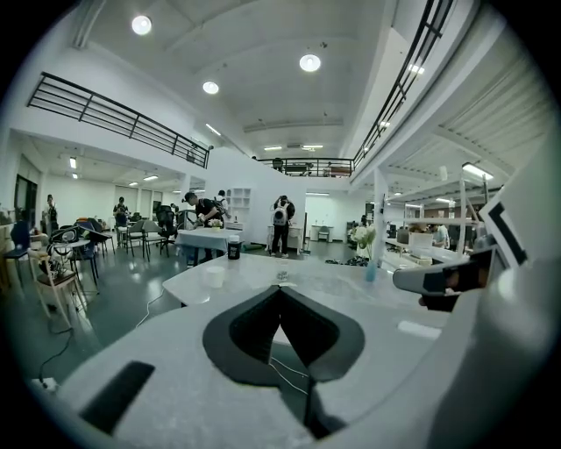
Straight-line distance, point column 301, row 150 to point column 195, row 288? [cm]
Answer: I'd say 906.1 centimetres.
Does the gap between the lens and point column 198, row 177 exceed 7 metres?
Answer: No
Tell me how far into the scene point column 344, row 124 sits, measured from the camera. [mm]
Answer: 5547 millimetres, roughly.
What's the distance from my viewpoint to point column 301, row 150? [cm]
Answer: It's roughly 791.9 centimetres from the lens.
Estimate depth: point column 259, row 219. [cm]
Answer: The camera is 418.4 centimetres from point column 259, row 219.
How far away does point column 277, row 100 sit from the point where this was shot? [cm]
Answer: 461.2 centimetres or so.
